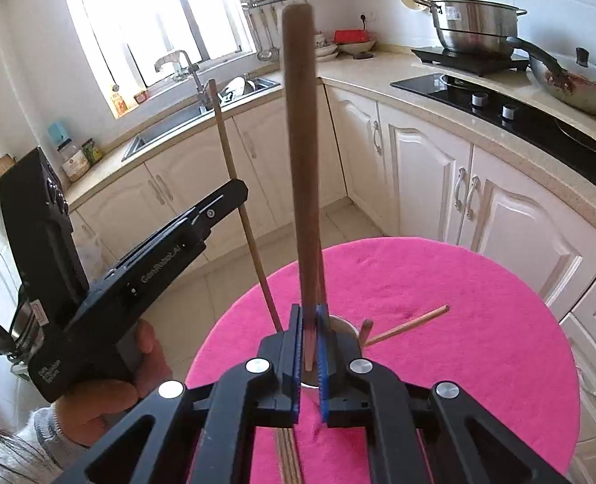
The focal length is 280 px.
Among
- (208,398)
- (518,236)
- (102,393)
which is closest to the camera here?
(208,398)

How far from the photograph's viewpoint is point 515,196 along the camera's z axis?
440mm

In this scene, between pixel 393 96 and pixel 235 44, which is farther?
pixel 235 44

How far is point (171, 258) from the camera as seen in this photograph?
0.368ft

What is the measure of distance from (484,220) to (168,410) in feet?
2.38

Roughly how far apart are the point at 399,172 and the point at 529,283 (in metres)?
0.57

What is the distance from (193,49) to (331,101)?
936 mm

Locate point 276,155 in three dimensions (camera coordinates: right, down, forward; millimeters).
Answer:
(-98, -386, 1194)

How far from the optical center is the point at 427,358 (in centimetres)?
29.1

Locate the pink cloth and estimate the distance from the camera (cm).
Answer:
[466, 325], 30.1 cm

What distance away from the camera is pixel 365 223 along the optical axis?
1.41 meters

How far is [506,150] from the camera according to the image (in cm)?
40.3

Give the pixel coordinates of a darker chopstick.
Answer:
(303, 145)

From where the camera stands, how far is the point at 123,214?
3.459 feet

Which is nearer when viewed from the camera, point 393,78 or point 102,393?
point 102,393

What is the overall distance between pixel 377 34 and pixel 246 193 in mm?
1647

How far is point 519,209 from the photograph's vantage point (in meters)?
0.44

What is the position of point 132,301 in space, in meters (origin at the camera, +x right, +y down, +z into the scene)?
(-0.066, 0.024, 0.094)

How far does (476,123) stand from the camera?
1.587 feet
